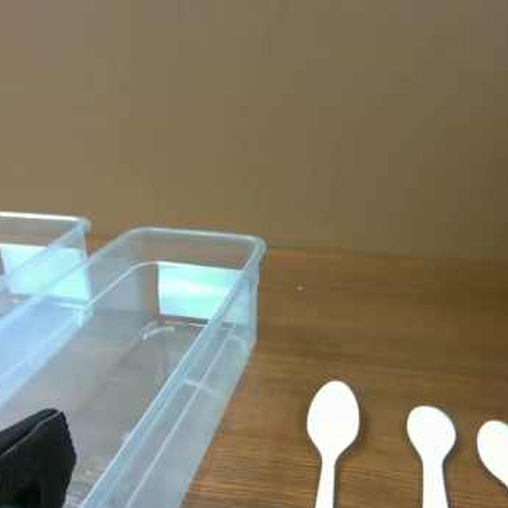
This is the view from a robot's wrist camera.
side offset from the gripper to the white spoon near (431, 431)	3.6 inches to the right
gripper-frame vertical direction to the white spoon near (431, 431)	down
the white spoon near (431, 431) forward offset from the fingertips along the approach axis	7.4 inches
